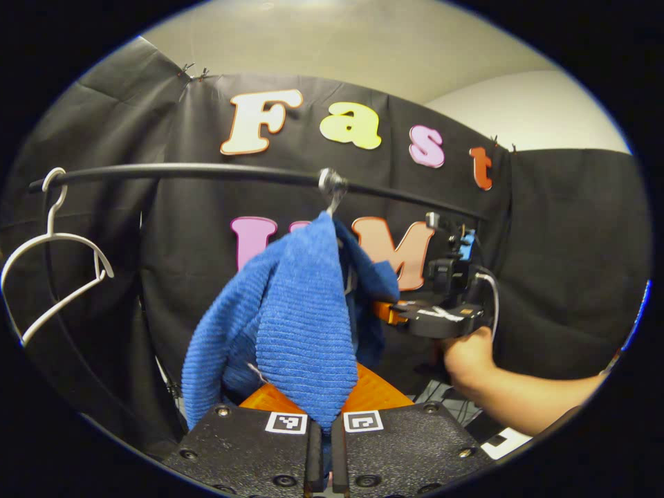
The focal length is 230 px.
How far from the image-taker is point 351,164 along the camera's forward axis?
69.0 cm

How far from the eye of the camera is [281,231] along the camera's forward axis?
2.233 ft

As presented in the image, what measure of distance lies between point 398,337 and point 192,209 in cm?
94.2

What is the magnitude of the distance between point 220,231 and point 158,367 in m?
0.688

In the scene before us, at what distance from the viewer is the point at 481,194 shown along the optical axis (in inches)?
31.95

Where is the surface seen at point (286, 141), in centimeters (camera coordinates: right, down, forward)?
(-14.3, -39.8, 63.0)

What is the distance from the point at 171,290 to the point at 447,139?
128.4 cm

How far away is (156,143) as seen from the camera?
46.6 centimetres

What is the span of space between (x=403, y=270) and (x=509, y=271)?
520mm

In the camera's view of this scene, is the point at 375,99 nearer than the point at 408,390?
Yes

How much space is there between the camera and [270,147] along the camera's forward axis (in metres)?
0.621

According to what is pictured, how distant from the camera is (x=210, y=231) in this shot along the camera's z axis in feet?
2.019

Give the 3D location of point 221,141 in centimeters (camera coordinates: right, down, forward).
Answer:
(-35.5, -40.3, 57.8)

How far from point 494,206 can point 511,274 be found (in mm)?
352

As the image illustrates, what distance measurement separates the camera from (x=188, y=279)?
0.597 meters

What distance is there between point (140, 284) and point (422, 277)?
1036mm

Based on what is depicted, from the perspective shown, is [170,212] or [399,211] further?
[399,211]

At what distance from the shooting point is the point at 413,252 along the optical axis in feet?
2.557

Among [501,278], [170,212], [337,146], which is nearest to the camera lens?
[170,212]

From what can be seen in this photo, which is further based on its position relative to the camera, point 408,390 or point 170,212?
point 408,390

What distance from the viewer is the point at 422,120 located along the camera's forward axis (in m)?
0.744

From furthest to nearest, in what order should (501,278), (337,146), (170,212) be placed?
(501,278) > (337,146) > (170,212)

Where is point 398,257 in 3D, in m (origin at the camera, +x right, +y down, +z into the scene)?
(0.236, 0.034, 0.765)
